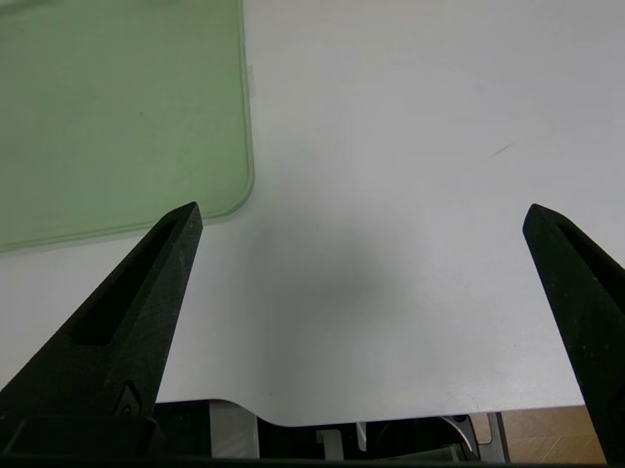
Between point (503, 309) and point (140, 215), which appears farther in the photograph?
point (140, 215)

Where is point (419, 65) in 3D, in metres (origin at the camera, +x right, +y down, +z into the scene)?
(0.090, -0.141, 0.351)

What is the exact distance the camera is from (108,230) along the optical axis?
0.381 m

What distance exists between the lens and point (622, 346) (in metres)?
0.075

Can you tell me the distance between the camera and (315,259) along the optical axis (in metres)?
0.338

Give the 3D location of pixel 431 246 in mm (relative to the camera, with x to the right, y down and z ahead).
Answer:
(91, 10, 321)

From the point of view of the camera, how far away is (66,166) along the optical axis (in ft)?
1.322

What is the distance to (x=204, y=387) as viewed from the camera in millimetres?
337

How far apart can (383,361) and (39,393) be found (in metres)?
0.274

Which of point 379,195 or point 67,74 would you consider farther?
point 67,74

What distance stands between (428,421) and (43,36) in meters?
0.514

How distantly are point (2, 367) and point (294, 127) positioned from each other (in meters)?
0.333

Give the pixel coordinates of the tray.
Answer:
(67, 117)

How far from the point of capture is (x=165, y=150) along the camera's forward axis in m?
0.384

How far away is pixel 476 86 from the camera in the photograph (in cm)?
33.7

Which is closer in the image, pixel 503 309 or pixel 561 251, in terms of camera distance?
pixel 561 251

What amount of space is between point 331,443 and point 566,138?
29.7cm

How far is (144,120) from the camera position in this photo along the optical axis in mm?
395
